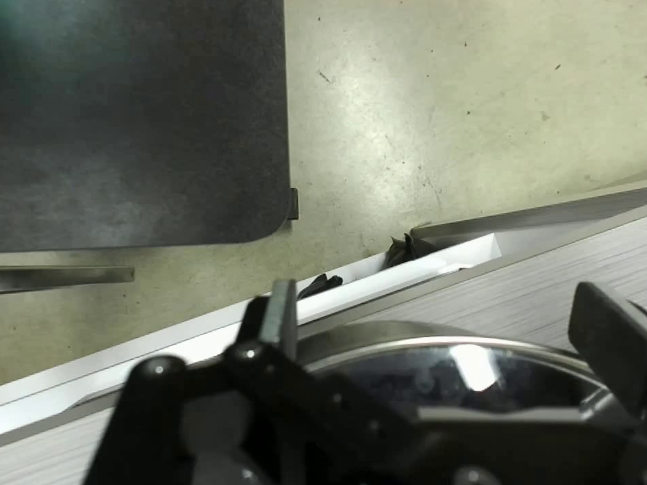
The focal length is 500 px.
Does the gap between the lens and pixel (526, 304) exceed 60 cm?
No
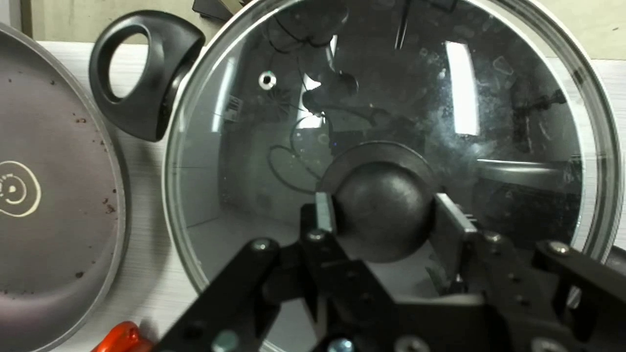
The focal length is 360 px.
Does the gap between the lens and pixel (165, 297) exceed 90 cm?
No
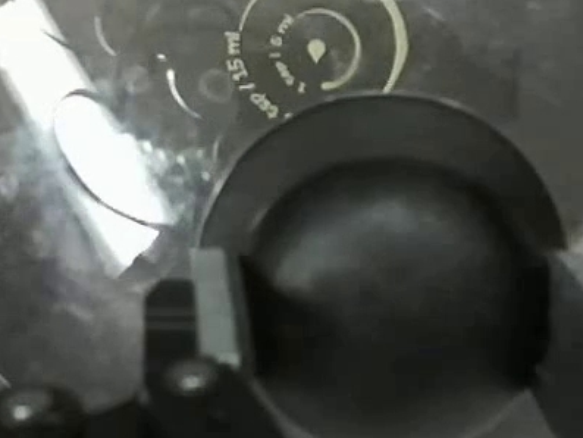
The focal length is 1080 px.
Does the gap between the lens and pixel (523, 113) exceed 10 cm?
Yes
